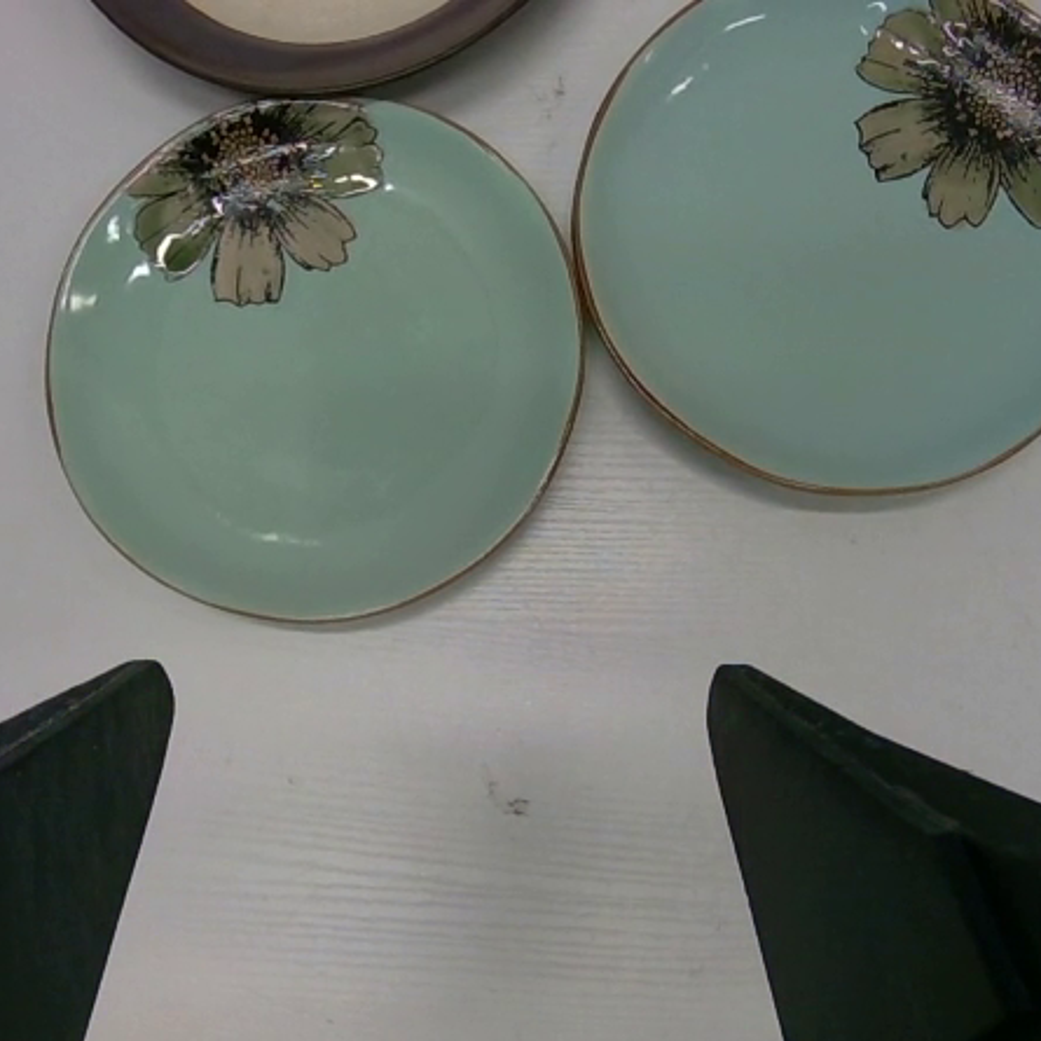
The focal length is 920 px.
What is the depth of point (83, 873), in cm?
11.7
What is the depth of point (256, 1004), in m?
0.33
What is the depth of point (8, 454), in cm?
35.6
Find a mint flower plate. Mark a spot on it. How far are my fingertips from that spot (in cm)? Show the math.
Where the fingertips would meet: pixel (438, 680), depth ~ 14.9 cm
Mint flower plate: pixel (314, 363), depth ~ 34.5 cm
Ahead = object depth - fingertip depth = 34.5 - 14.9 = 19.6 cm
Right of the fingertips ~ -5.4 cm
Down from the fingertips ~ -9.7 cm
Straight-line distance = sqrt(ahead**2 + right**2 + down**2) = sqrt(19.6**2 + (-5.4)**2 + (-9.7)**2) = 22.5 cm
